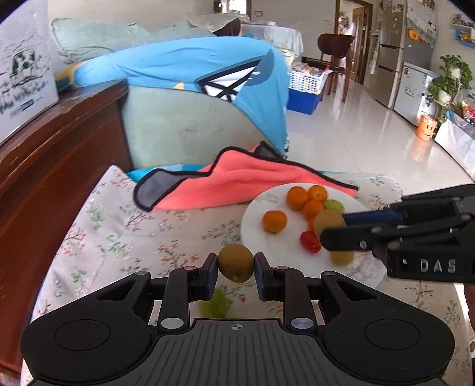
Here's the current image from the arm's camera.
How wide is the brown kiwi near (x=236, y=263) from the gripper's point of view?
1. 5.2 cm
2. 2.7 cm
2
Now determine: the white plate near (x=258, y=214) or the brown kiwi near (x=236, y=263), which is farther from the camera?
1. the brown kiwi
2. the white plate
2
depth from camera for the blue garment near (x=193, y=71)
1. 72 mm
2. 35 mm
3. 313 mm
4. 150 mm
3
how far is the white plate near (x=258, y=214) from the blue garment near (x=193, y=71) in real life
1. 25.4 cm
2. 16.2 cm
1
